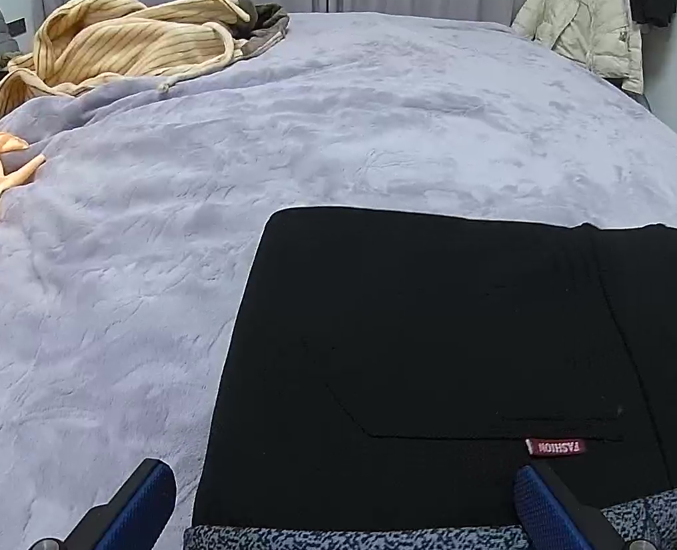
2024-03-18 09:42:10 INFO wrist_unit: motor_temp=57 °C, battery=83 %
Query: Which is at less depth: the lavender plush blanket located at 273,155 or the spot at 332,415? Answer in a sentence.
Result: It looks like the spot at 332,415 is nearer.
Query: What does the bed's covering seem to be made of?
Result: It seems to be made of a soft, plush fleece fabric.
Query: Determine the distance from the spot at 332,415 to the lavender plush blanket located at 273,155. Answer in a sentence.
Result: My estimate is 0.290 m.
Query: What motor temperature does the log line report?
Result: 57 °C
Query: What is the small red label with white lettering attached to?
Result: The black garment
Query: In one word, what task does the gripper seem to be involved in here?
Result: Folding
